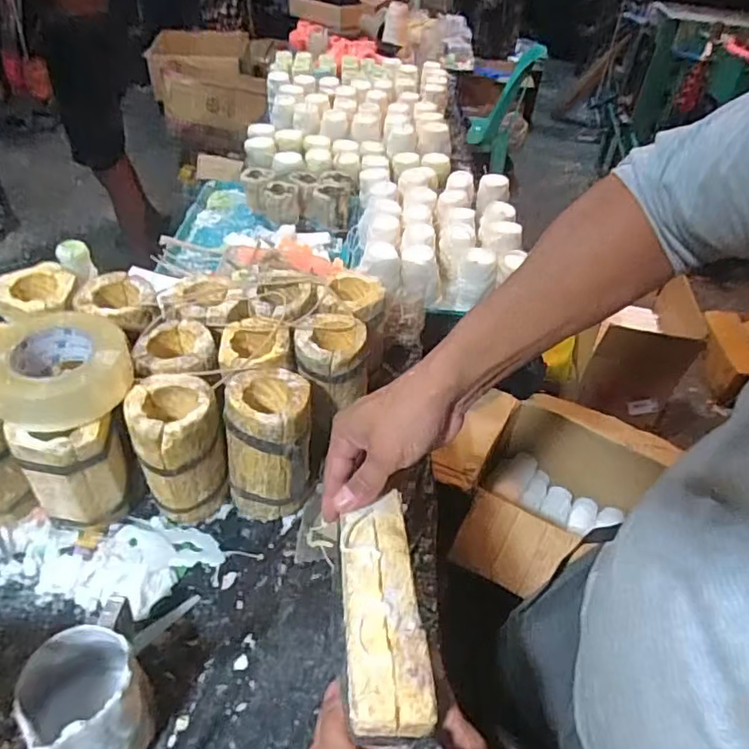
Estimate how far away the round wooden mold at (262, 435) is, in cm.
67.5
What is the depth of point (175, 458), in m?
0.62
